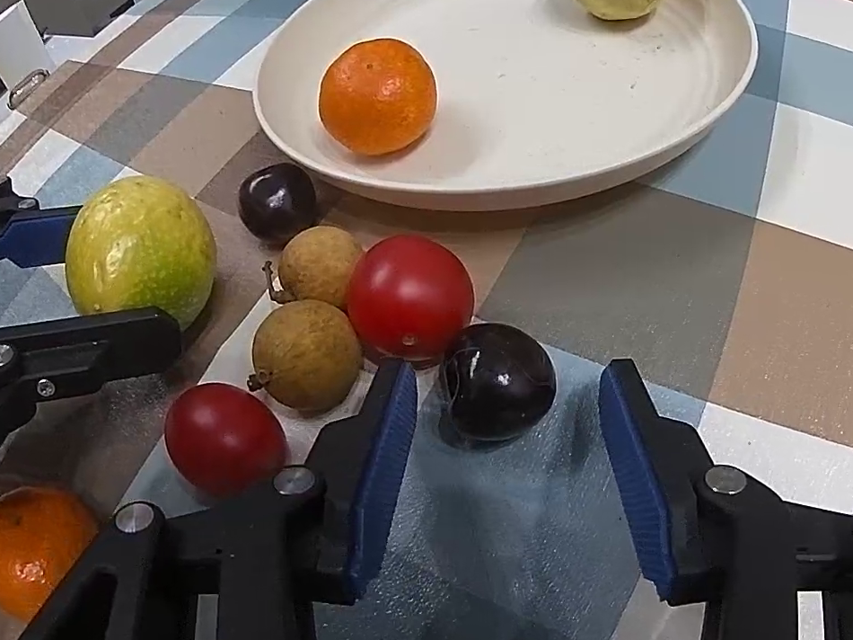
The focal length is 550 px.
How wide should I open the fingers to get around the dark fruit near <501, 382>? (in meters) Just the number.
0.025
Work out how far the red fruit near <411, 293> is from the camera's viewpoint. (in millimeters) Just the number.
125
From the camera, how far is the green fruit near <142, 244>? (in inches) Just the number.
4.8
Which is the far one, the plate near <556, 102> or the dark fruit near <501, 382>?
plate
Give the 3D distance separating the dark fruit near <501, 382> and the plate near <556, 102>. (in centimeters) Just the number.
12.1
